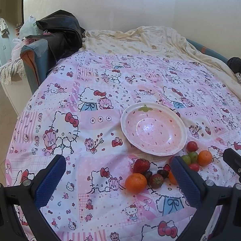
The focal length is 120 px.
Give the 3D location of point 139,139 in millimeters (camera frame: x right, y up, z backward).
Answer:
(51, -50, -327)

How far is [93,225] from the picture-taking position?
0.16 meters

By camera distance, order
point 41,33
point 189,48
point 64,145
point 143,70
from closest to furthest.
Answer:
point 64,145 → point 143,70 → point 41,33 → point 189,48

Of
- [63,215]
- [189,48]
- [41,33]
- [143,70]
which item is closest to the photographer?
[63,215]

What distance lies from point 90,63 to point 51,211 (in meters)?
0.65

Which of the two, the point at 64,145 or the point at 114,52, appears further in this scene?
the point at 114,52

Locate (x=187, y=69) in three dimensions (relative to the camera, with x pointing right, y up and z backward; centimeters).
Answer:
(47.1, 35.7, -71.8)

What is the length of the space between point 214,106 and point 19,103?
1.19 metres

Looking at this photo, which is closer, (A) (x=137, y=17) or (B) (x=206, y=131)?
(B) (x=206, y=131)

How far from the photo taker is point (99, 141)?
304mm

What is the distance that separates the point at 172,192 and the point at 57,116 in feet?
1.11

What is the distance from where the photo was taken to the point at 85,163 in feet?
0.79

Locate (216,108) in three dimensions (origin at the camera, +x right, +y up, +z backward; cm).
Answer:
(43.1, 5.3, -42.7)

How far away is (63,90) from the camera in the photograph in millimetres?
386

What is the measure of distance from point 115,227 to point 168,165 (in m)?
0.19

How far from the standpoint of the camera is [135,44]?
1.08 m

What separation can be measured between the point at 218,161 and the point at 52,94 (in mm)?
555

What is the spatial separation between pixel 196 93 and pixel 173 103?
0.640 feet

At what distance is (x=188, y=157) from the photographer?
0.877ft

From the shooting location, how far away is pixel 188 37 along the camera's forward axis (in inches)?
44.69

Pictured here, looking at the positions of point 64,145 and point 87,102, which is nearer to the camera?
point 64,145

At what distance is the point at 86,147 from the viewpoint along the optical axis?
292 millimetres

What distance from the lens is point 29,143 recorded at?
0.824 feet
